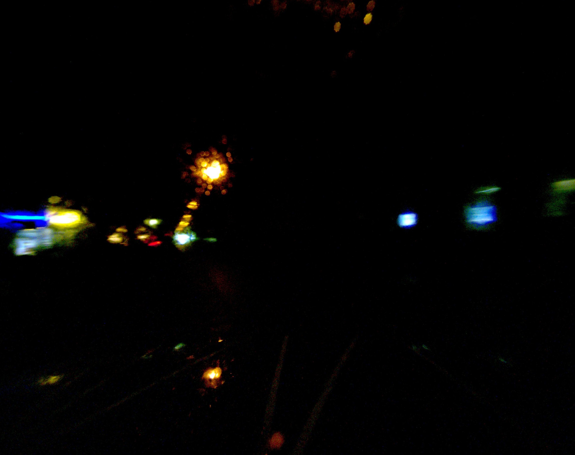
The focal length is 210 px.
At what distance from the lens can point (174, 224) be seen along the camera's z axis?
66.0 m

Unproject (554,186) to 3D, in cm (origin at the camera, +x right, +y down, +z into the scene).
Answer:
(953, -145, 745)

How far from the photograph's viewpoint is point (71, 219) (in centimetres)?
990

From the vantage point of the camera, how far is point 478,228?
368 inches

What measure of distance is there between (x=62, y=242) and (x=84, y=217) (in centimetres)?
222

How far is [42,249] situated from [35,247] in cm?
34

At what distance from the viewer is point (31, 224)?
9325 mm

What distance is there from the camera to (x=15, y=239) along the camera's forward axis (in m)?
6.01

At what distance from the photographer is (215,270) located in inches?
375

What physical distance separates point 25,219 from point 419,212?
61.4ft

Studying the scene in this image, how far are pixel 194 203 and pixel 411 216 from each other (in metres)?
45.6

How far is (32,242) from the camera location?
938cm

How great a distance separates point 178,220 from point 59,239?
62.4m

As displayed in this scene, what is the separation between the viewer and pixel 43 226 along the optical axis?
31.0 ft

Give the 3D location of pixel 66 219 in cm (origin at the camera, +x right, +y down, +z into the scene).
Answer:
(-1033, -39, 980)

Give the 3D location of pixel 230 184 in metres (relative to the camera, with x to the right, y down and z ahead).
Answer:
(-13.37, -10.12, 49.45)

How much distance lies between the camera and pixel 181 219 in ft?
240

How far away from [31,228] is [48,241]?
2185mm
